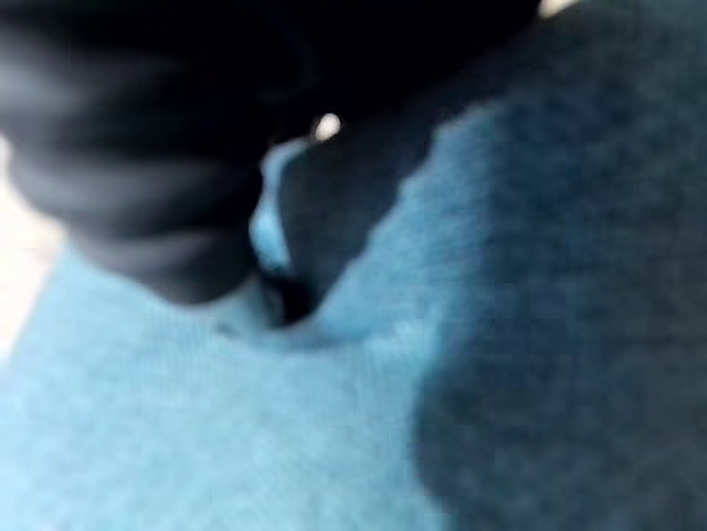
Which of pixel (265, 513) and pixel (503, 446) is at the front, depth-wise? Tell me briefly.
Should be pixel (503, 446).
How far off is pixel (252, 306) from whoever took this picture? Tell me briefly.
Its depth is about 8.7cm.
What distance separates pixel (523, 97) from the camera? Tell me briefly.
Roughly 8.4cm from the viewpoint.
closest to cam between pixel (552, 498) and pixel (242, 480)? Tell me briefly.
That would be pixel (552, 498).
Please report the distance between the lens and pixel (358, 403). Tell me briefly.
8.9cm from the camera.
